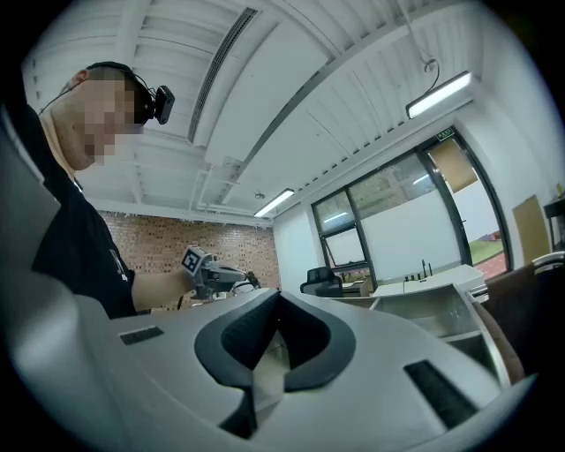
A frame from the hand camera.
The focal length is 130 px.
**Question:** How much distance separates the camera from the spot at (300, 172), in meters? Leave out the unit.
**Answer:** 2.494

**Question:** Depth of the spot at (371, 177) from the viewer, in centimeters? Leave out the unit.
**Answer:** 228.2

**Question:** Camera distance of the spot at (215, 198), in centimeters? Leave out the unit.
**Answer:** 286.1

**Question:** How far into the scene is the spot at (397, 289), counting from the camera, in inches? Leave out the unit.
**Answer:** 58.3

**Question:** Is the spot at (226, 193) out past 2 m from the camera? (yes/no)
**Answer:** yes

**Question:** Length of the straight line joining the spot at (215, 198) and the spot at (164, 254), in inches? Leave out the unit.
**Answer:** 66.3

